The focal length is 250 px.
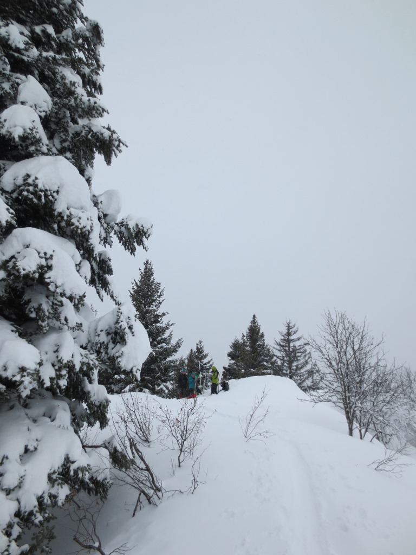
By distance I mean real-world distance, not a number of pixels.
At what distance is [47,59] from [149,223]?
3017mm

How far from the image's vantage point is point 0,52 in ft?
11.8

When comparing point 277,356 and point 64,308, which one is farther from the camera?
point 277,356

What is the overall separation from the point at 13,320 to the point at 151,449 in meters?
4.33

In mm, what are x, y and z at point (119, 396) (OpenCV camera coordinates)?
(-3686, 4948, 10555)

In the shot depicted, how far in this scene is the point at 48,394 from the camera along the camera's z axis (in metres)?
3.57

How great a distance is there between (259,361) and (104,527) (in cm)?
2494

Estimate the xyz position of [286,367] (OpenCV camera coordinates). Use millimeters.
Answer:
(8954, 10185, 28812)

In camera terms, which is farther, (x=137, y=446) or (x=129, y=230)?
(x=137, y=446)

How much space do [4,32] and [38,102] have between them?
4.03ft

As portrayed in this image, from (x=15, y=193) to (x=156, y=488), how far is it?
17.0 feet

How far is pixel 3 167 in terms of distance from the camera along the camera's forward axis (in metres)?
3.64

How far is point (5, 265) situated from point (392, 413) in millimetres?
13392

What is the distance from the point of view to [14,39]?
373 centimetres

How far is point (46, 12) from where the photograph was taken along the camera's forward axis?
180 inches

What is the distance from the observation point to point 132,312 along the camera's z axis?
398 centimetres

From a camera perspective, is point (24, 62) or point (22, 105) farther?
point (24, 62)

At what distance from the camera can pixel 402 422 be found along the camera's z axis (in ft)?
38.3

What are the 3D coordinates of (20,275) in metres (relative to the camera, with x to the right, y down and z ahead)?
(-2.00, -0.02, 2.71)

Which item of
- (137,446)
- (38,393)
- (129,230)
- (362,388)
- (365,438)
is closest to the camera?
(38,393)

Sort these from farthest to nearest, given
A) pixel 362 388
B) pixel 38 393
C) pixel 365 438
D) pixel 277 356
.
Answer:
pixel 277 356
pixel 365 438
pixel 362 388
pixel 38 393

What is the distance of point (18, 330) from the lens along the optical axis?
10.3 feet

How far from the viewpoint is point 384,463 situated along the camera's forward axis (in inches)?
250
